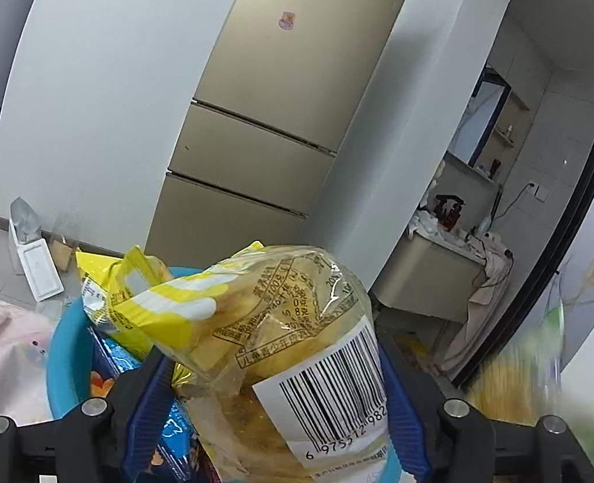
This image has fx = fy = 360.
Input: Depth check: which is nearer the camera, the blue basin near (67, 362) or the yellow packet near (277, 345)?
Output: the yellow packet
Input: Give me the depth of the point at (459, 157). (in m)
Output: 1.998 metres
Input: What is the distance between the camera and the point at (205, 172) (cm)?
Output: 114.8 centimetres
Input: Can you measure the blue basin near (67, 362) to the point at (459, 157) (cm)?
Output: 222.1 centimetres
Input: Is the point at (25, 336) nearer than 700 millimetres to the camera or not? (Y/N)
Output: Y
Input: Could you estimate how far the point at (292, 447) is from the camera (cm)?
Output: 8.9 centimetres
